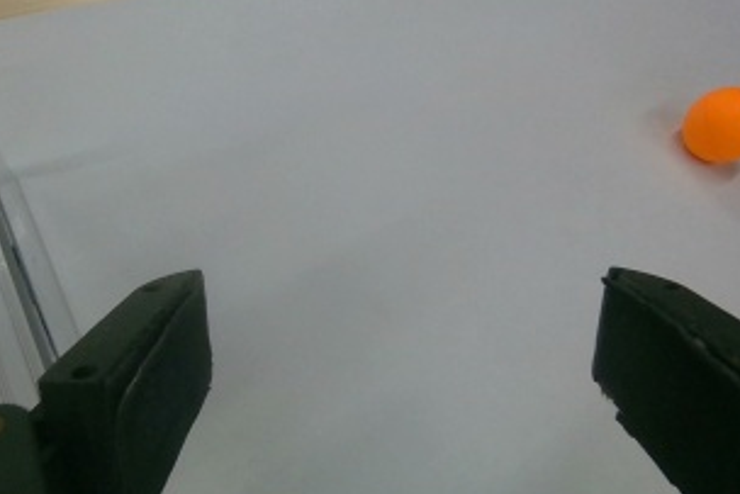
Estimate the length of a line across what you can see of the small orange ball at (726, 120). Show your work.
Physical span ≈ 3.8 cm
Endpoints: (726, 88), (726, 161)
Span in the image = 161 − 88 = 73 px
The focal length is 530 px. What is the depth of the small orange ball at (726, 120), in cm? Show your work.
Depth = focal length × physical span / span in the image = 530 × 3.8 / 73 = 27.6 cm
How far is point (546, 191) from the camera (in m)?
0.268
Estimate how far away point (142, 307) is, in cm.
8.1
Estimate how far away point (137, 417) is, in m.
0.068
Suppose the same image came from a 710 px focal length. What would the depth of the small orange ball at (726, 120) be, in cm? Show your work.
Depth = focal length × physical span / span in the image = 710 × 3.8 / 73 = 37.0 cm
